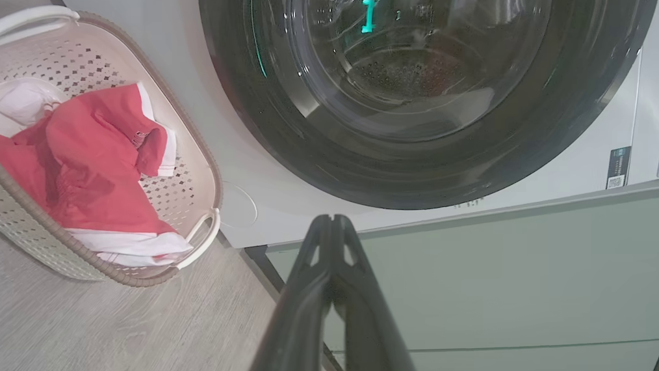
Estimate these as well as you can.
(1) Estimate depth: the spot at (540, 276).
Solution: 0.580 metres.
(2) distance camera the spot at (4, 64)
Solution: 0.350 metres.
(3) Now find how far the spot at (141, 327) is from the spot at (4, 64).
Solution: 0.399 metres.
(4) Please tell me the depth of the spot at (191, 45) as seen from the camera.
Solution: 0.469 metres.
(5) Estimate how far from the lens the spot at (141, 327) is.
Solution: 0.506 metres.
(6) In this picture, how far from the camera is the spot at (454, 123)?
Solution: 0.449 metres.
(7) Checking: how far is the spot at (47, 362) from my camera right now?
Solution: 0.380 metres.
